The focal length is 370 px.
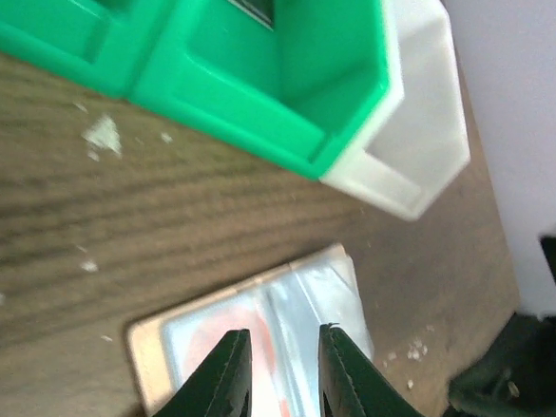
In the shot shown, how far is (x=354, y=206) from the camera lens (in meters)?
0.301

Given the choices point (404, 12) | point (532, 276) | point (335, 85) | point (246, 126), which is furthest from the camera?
point (532, 276)

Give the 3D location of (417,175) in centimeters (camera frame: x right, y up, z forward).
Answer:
(11.2, 2.7, 29.7)

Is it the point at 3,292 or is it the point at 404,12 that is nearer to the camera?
the point at 3,292

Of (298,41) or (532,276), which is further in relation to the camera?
(532,276)

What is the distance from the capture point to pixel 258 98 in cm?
17.5

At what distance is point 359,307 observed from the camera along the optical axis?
25.9 centimetres

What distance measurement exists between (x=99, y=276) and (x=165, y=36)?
9.9 cm

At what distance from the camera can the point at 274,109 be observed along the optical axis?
18.2cm

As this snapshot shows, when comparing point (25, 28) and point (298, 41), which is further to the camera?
point (298, 41)

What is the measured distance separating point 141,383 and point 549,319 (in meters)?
0.240

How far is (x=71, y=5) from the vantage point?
122mm

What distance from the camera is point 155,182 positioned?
181 millimetres

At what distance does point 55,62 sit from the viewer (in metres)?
0.131

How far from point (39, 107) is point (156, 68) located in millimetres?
53

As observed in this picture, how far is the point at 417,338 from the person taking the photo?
0.331m

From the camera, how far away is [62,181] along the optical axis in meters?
0.152

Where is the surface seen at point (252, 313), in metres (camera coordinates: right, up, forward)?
(-0.014, -0.056, 0.198)

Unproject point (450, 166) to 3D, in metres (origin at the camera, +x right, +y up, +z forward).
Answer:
(0.134, 0.033, 0.287)

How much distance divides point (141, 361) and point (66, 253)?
54mm

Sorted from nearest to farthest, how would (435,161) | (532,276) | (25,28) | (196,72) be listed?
(25,28), (196,72), (435,161), (532,276)

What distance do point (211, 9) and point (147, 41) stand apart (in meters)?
0.109
